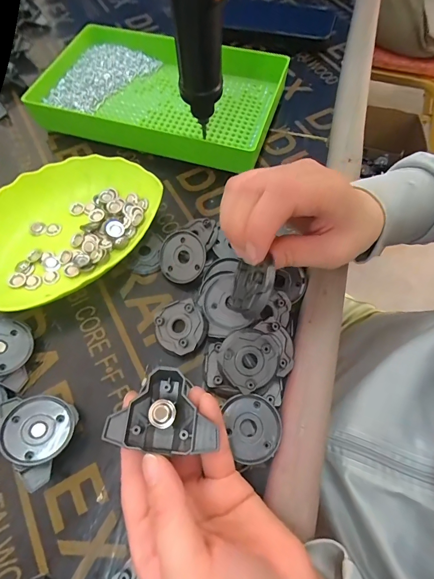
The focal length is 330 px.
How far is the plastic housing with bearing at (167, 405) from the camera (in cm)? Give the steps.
Edges: (102, 434), (219, 434)
Physical size ~ 6.4 cm
Size in the image = 219 - 102 = 117 px
Depth = focal length * physical size / size in the image = 330 * 6.4 / 117 = 18.1 cm
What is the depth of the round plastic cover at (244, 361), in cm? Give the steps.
Edges: (247, 328), (247, 393)
Physical size ~ 4.4 cm
Size in the image = 393 - 328 = 65 px
Depth = focal length * physical size / size in the image = 330 * 4.4 / 65 = 22.3 cm
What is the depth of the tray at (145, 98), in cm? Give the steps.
Edges: (48, 66), (273, 117)
Physical size ~ 24.6 cm
Size in the image = sqrt((273 - 48)**2 + (117 - 66)**2) = 231 px
Depth = focal length * physical size / size in the image = 330 * 24.6 / 231 = 35.1 cm
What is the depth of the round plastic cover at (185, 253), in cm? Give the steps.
Edges: (182, 229), (182, 284)
Physical size ~ 4.5 cm
Size in the image = 284 - 229 = 55 px
Depth = focal length * physical size / size in the image = 330 * 4.5 / 55 = 27.0 cm
